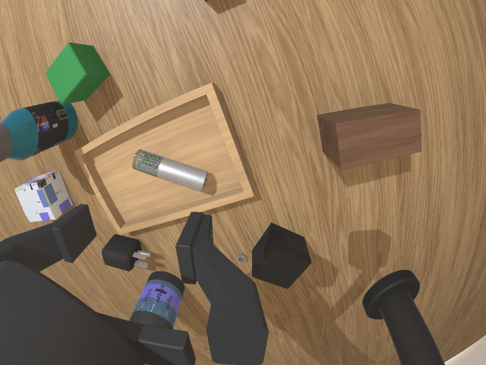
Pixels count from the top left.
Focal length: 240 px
Which way and how far, on each of its three axes, should the hand travel to reach the block at [77, 73], in inches?

left by 3.0 in; up by 3.6 in; forward by 2.4 in

To line the hand up with the plug, how far left or right, and how far up or down, in inches?

left by 2.7 in; down by 3.3 in

Relative move from jaws to the cube at [279, 256], in inches?

right by 3.4 in; down by 2.7 in; forward by 2.5 in

How far does the hand need to go straight ahead to be even with the battery, in inches?

~3.2 in

